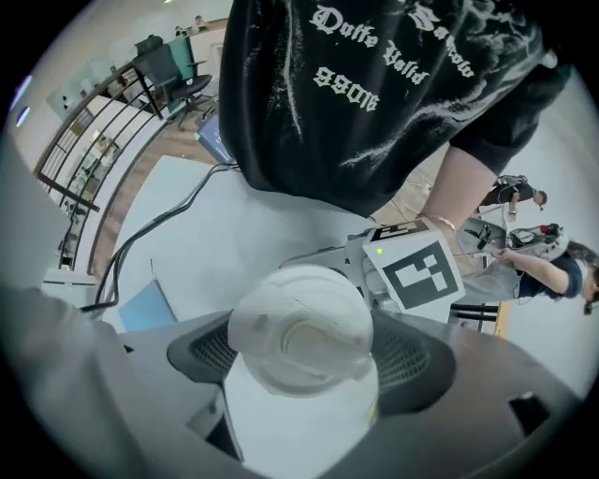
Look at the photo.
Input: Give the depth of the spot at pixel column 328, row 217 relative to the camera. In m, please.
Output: 0.313 metres.
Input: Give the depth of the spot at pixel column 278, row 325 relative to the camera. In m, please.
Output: 0.082 metres.
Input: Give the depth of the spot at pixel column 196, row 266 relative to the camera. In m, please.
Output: 0.241 metres.
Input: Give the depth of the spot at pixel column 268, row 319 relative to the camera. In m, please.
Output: 0.083 metres.
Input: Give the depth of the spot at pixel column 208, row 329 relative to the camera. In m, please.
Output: 0.066 metres.
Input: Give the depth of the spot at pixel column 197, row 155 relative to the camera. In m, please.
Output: 1.170 metres.
